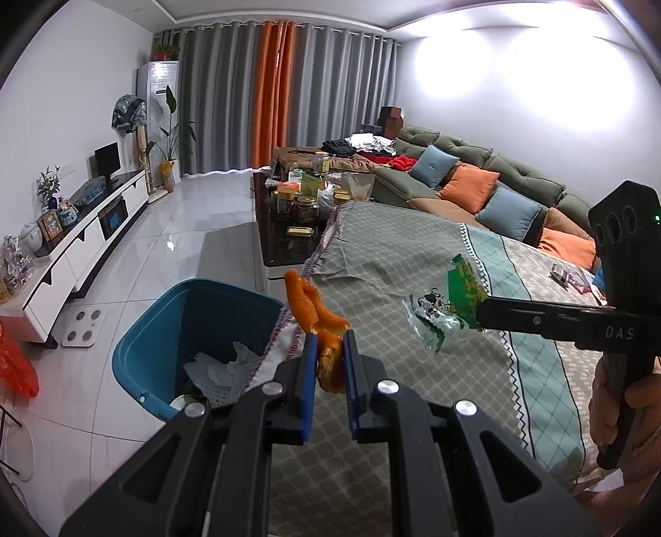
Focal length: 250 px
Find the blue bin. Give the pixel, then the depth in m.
(x=165, y=313), 0.30 meters

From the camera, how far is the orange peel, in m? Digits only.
0.15

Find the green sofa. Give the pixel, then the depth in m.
(x=515, y=176), 1.40 meters

